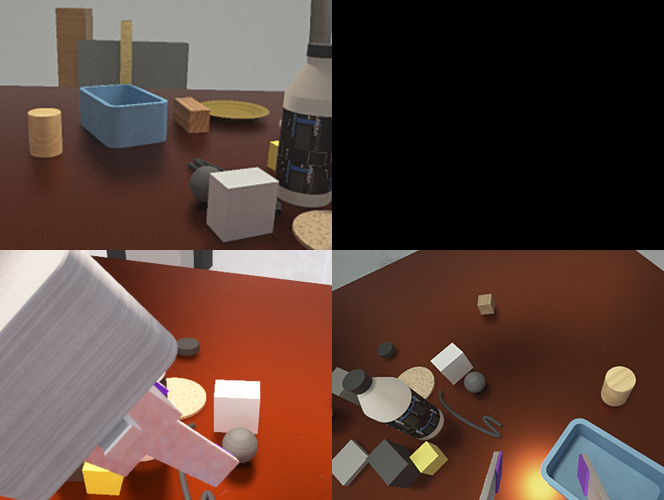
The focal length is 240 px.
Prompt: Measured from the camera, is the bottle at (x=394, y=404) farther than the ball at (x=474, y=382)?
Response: no

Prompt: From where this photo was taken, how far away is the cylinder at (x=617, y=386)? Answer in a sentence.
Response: The cylinder at (x=617, y=386) appears at a camera distance of 13.2 inches.

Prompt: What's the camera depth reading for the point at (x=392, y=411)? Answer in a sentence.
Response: The estimated depth of the point at (x=392, y=411) from the camera is 13.6 inches.

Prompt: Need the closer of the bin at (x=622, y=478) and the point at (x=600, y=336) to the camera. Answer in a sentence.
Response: Out of the bin at (x=622, y=478) and the point at (x=600, y=336), closest to the camera is the bin at (x=622, y=478).

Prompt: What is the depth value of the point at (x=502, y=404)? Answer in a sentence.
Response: In this image, the depth of the point at (x=502, y=404) is roughly 17.3 inches.

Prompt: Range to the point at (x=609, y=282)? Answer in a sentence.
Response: From the lens, the point at (x=609, y=282) is about 20.4 inches away.

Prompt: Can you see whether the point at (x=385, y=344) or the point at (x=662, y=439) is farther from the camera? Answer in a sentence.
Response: In terms of distance to the camera, between the point at (x=385, y=344) and the point at (x=662, y=439) the larger belongs to the point at (x=385, y=344).

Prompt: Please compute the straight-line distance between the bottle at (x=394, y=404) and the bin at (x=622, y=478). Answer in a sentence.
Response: The Euclidean distance from the bottle at (x=394, y=404) to the bin at (x=622, y=478) measures 13.5 inches.

